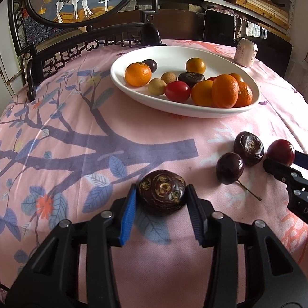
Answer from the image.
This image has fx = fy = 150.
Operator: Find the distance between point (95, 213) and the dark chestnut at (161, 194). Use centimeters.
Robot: Straight line: 6.2 centimeters.
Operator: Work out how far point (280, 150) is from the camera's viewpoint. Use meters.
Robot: Roughly 0.119 meters from the viewpoint.
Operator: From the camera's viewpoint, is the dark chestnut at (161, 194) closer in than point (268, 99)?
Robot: Yes
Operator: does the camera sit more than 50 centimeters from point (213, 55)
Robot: No
